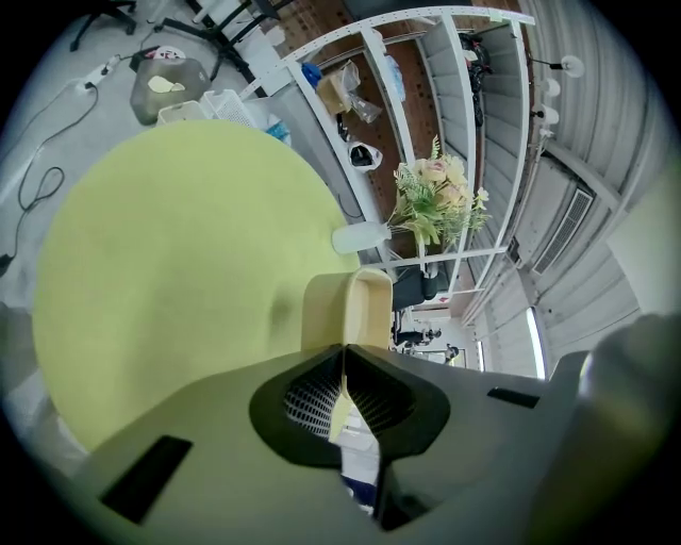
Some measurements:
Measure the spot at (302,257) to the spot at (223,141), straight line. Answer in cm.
21.2

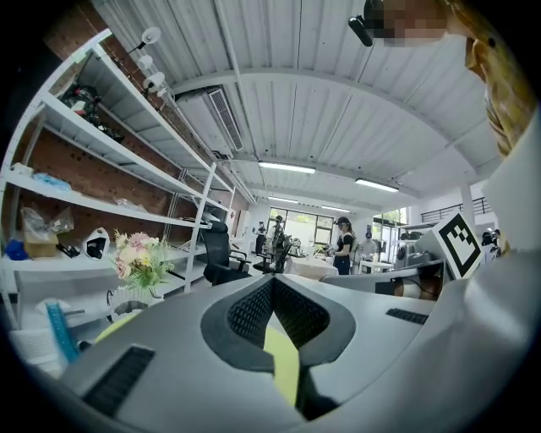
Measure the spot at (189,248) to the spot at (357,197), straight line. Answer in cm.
554.3

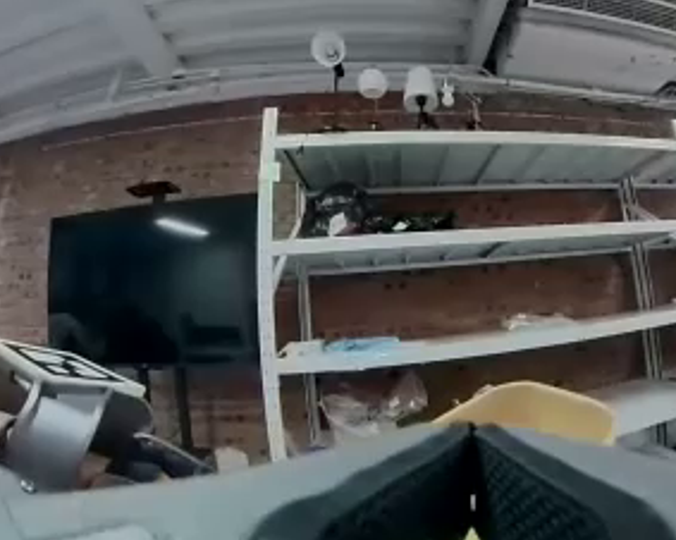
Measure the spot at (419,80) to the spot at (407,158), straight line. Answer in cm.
38.5

